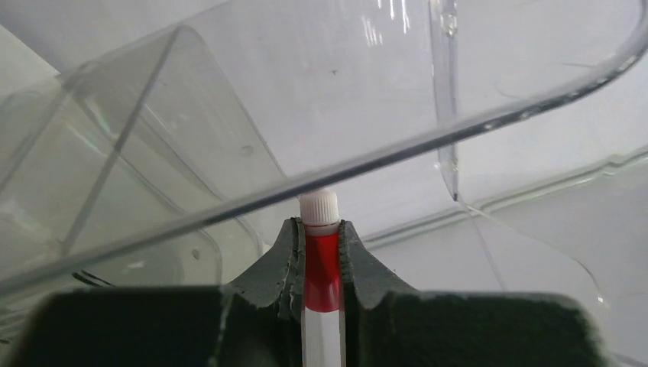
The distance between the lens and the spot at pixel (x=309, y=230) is 12.2 cm.
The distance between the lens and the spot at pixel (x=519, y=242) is 68.9 cm.
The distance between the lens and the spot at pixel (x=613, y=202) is 66.9 cm.
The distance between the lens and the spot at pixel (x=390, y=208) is 69.8 cm.
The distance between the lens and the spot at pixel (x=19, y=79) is 27.8 cm.
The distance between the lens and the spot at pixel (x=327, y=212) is 12.3 cm.
